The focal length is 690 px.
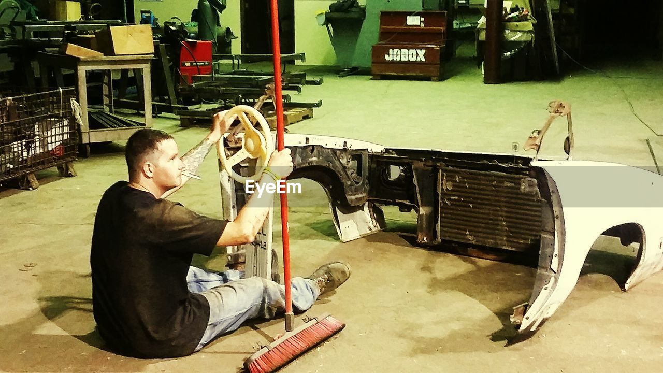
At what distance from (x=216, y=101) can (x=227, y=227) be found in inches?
299

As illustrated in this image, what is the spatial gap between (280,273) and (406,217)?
54.7 inches

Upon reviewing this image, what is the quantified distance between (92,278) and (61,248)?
5.41 ft

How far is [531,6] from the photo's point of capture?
1182 centimetres

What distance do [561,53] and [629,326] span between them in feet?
36.8

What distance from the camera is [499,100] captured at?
993cm

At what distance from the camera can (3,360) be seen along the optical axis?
9.87ft

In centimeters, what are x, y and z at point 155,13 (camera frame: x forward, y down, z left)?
(1523, -382, 387)

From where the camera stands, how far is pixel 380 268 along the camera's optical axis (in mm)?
4074

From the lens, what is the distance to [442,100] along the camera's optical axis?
10.1 metres

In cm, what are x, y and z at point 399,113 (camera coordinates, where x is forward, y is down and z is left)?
(899, -95, -88)

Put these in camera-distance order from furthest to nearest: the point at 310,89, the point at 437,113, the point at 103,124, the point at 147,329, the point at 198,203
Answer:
1. the point at 310,89
2. the point at 437,113
3. the point at 103,124
4. the point at 198,203
5. the point at 147,329

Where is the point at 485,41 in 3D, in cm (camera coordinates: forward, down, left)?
(1148, -241, -256)

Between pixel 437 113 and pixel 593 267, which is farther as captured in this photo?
pixel 437 113

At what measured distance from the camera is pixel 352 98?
1032cm

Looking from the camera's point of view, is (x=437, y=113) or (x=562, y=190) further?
(x=437, y=113)

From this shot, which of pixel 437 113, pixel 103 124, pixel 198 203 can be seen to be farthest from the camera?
pixel 437 113

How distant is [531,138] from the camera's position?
3.48 metres

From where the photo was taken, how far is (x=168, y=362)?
2.95 metres

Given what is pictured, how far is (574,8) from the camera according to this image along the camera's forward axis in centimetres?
1395

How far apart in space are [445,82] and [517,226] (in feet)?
27.6

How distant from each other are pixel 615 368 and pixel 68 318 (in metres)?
2.57

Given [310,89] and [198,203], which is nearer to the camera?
[198,203]
